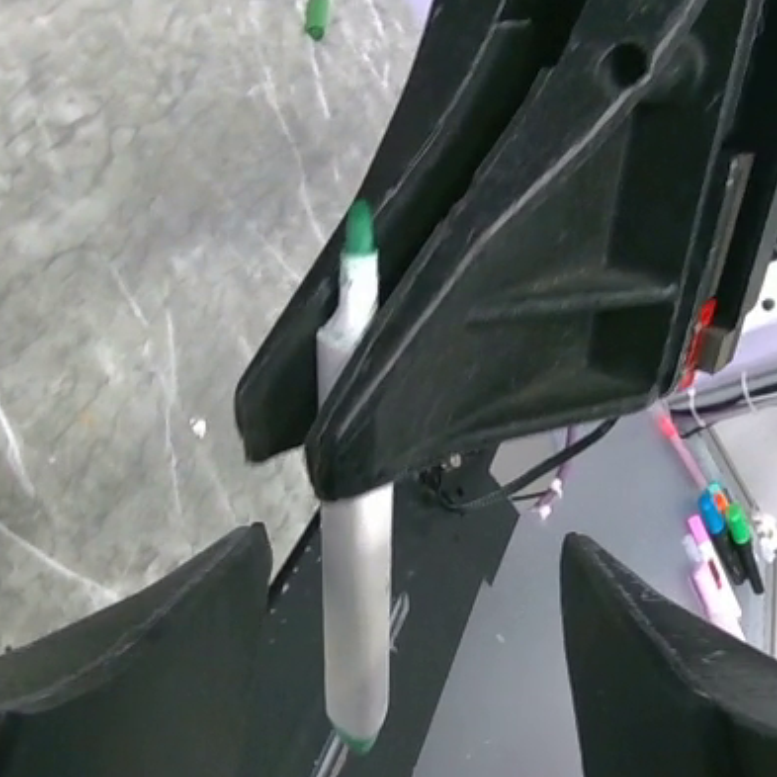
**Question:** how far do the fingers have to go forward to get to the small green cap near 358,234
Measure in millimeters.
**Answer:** 26

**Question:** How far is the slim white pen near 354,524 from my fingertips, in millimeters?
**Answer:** 22

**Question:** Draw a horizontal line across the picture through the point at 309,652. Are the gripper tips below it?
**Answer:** no

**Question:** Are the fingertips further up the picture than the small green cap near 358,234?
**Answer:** no

